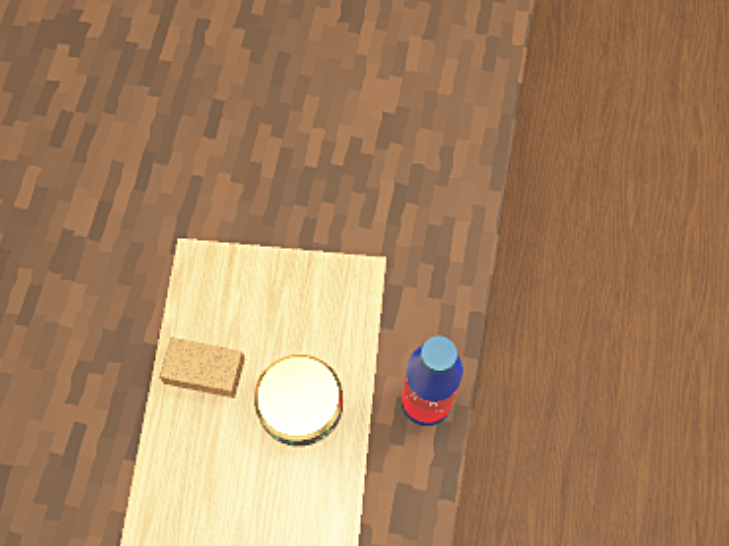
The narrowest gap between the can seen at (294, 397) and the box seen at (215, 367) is 22 millimetres.
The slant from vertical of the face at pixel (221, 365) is 90 deg.
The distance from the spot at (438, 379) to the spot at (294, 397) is 163 millimetres.
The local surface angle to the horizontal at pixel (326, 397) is 0 deg.
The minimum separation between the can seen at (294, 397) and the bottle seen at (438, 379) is 58 millimetres.
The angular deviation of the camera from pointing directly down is 23 deg.
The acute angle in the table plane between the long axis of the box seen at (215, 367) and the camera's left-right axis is 12 deg.
